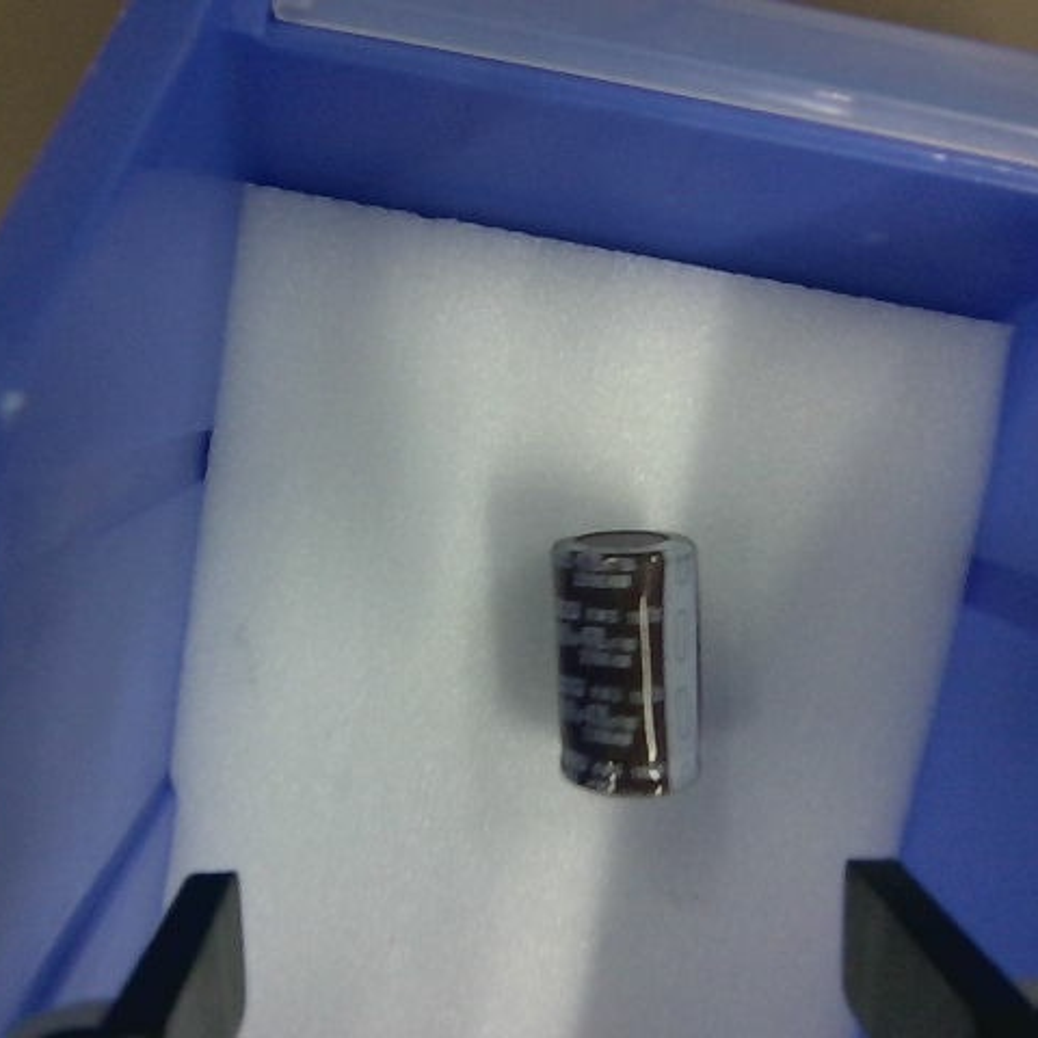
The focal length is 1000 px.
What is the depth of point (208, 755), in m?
0.238
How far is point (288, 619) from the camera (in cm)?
23.5
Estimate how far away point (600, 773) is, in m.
0.223
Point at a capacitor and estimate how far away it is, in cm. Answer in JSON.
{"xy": [621, 582], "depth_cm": 21.4}
